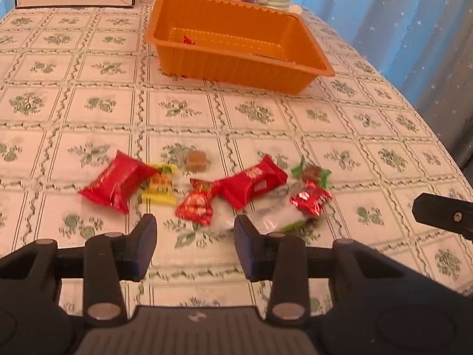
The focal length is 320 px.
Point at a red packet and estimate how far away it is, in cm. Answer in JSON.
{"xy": [196, 208], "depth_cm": 28.5}
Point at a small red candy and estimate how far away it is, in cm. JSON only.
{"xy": [116, 183], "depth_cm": 27.0}
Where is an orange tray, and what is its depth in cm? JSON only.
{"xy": [245, 44], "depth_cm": 56.7}
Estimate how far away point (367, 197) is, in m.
0.34
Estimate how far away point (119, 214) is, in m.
0.28
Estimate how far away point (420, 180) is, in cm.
37.5
